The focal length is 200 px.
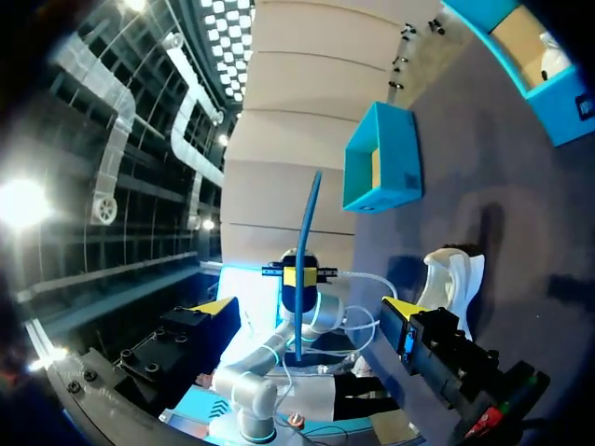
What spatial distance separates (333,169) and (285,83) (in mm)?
1225

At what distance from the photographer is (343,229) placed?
205.3 centimetres

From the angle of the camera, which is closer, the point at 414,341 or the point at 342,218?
the point at 414,341

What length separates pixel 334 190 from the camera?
6.457 ft

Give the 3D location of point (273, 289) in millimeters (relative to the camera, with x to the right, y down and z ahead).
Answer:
(-251, 683, 1935)

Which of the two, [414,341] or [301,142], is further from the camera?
[301,142]

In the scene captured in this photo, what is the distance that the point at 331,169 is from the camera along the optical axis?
1919 mm

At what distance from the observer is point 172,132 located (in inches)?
151.11

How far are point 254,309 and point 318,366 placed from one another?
1.225m

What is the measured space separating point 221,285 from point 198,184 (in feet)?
15.497

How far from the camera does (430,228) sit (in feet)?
1.386

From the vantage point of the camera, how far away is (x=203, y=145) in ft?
18.103

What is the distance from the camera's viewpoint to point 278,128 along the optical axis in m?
2.016

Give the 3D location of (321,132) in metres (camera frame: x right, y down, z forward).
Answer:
(0.255, -1.027, 2.040)

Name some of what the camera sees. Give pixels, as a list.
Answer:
- ceiling lamp (22,205)

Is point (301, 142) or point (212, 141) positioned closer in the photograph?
point (301, 142)

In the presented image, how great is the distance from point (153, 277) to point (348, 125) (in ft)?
18.118

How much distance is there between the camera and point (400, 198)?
515 millimetres
